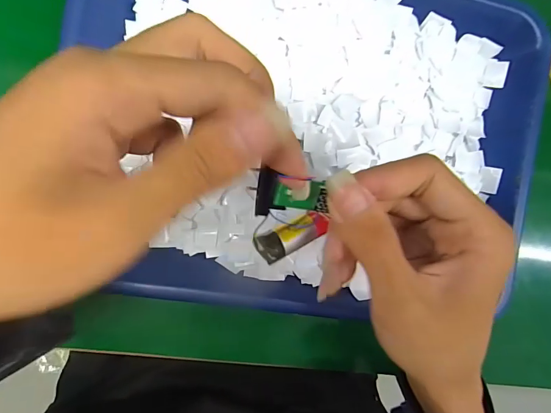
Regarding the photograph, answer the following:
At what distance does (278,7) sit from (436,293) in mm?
215

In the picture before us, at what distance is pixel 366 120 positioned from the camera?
0.249 meters

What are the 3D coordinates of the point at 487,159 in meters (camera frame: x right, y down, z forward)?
(0.171, -0.038, 0.284)

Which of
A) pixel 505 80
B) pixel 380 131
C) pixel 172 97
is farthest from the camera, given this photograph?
pixel 505 80

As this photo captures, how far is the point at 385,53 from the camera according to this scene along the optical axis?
255 millimetres

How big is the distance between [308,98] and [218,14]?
0.302ft

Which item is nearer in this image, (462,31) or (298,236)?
(298,236)

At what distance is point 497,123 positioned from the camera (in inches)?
11.06

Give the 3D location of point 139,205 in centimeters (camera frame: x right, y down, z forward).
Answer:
(-3.9, 0.0, 10.4)

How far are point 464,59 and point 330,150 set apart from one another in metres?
0.138

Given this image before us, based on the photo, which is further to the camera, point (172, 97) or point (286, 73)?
point (286, 73)

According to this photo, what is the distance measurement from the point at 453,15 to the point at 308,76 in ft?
0.406

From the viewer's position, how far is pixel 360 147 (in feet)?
0.815

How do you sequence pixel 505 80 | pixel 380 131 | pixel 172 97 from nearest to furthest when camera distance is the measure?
pixel 172 97, pixel 380 131, pixel 505 80

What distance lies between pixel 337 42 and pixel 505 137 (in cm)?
15.2

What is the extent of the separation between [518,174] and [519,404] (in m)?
1.335

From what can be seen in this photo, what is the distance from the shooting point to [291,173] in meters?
0.131

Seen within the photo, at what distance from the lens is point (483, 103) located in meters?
0.287

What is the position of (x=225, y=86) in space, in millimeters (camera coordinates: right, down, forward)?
(-16, -39, 117)

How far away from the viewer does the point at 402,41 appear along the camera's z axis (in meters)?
0.259

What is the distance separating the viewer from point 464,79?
0.279m

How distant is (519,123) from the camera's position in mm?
270
